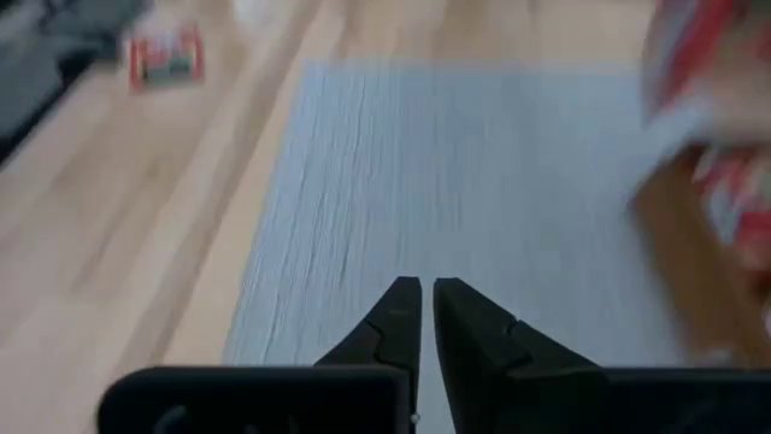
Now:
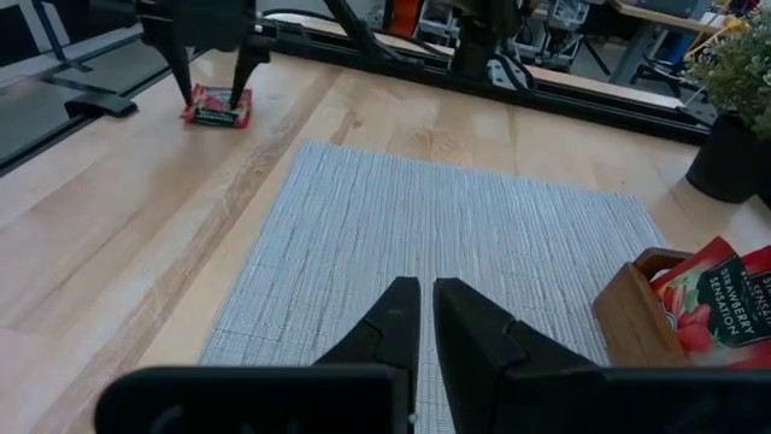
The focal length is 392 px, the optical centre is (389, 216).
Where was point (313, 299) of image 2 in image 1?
[336, 237]
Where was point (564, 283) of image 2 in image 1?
[598, 184]
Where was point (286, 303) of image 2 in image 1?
[309, 245]
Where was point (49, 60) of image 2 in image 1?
[38, 9]
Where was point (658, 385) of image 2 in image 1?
on the gripper
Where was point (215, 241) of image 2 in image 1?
[230, 192]
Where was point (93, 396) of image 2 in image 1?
[151, 354]
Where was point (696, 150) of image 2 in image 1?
out of view
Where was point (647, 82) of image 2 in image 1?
out of view
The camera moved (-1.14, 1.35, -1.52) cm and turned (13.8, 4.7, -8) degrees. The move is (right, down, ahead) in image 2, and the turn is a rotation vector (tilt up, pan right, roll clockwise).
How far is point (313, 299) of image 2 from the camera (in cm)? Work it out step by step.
In image 1: (336, 237)
Lens distortion: small
Without the rotation = (336, 237) rotated by (-13.8, -4.7, 8) degrees = (290, 325)
Parallax in y = 325 - 299 = 26 px
Pixels from centre = 325 - 216 = 109 px
Depth = (focal length · move down - pixels from centre · move ahead) / parallax = (392 · 1.35 - 109 · (-1.52)) / 26 = (529.2 - (-165.68)) / 26 = 694.88 / 26 = 26.7 cm
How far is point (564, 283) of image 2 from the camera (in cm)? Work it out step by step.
In image 1: (598, 184)
Lens distortion: small
Without the rotation = (598, 184) rotated by (-13.8, -4.7, 8) degrees = (557, 305)
Parallax in y = 305 - 283 = 22 px
Pixels from centre = 305 - 216 = 89 px
Depth = (focal length · move down - pixels from centre · move ahead) / parallax = (392 · 1.35 - 89 · (-1.52)) / 22 = (529.2 - (-135.28)) / 22 = 664.48 / 22 = 30.2 cm
